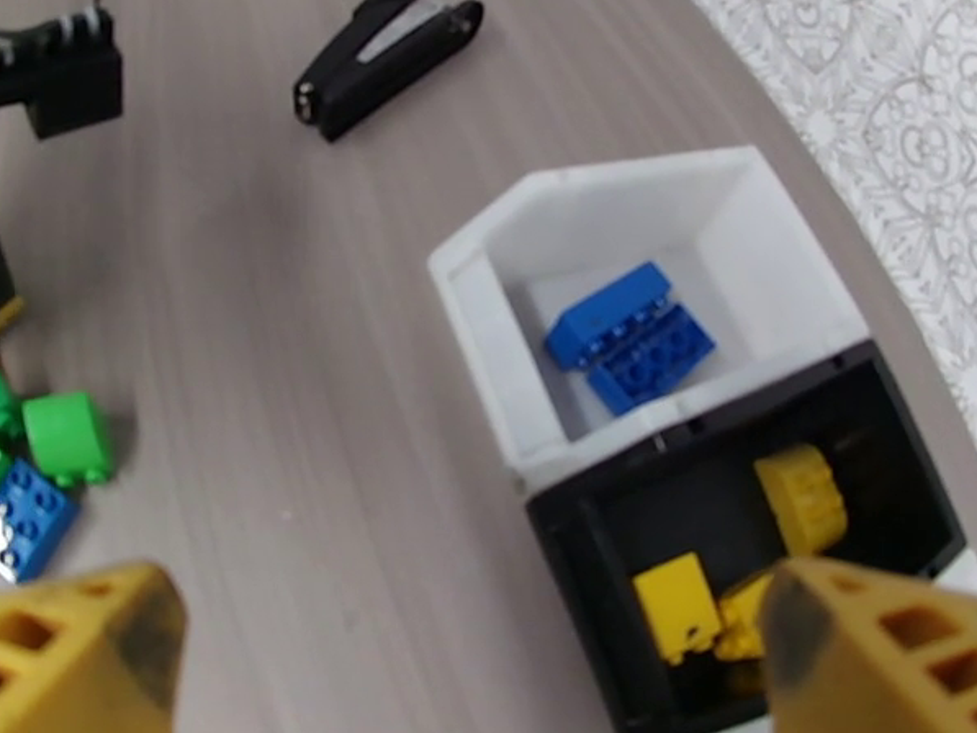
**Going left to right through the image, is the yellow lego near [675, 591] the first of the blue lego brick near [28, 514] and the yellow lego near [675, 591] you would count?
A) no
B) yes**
A

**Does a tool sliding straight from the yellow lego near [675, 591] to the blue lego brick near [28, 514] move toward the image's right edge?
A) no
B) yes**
A

